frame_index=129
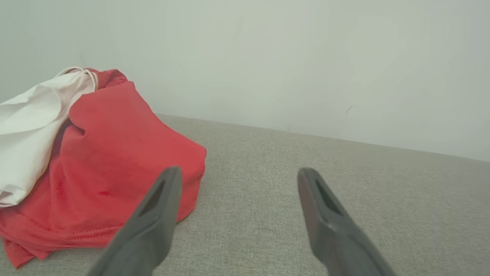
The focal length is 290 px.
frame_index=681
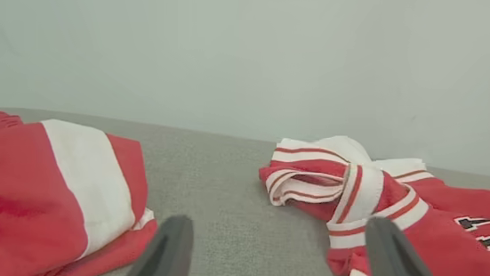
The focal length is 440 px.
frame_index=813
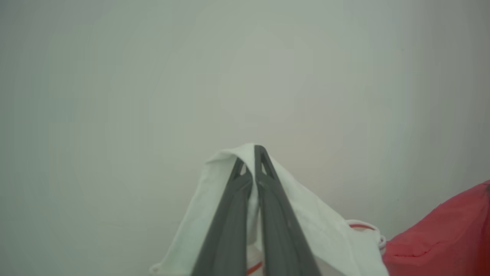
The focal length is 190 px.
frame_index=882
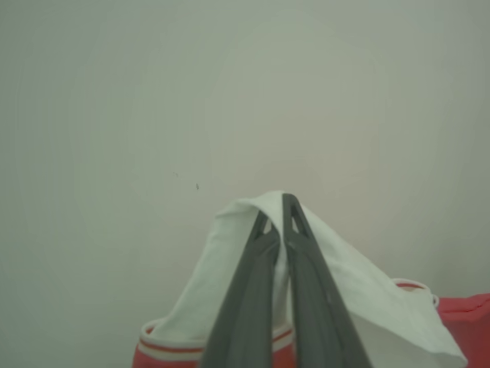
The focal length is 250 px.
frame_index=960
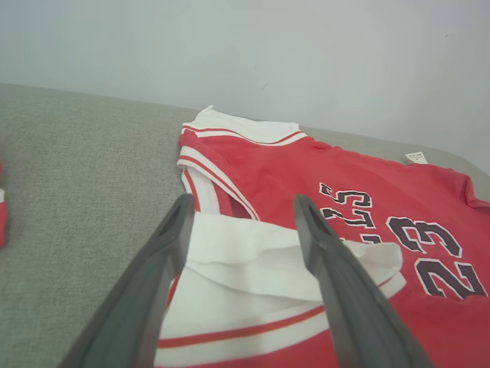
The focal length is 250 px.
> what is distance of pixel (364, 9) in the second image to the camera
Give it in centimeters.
61.3
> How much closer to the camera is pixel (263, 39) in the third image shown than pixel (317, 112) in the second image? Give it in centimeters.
31.8
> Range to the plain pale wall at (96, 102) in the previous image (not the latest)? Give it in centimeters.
32.3
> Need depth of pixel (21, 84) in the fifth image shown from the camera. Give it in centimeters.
42.5
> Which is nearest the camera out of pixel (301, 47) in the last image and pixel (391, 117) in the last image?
pixel (301, 47) in the last image
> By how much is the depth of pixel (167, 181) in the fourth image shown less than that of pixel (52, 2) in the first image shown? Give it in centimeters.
23.4
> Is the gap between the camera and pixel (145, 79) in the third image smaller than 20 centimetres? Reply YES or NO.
NO
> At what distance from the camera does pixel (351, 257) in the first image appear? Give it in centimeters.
7.1
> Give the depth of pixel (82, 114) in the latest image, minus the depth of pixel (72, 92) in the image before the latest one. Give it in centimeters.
-5.8
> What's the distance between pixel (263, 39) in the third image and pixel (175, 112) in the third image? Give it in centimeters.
21.2
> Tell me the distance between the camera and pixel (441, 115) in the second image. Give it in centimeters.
65.7
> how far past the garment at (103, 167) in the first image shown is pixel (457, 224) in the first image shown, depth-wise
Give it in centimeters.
10.0
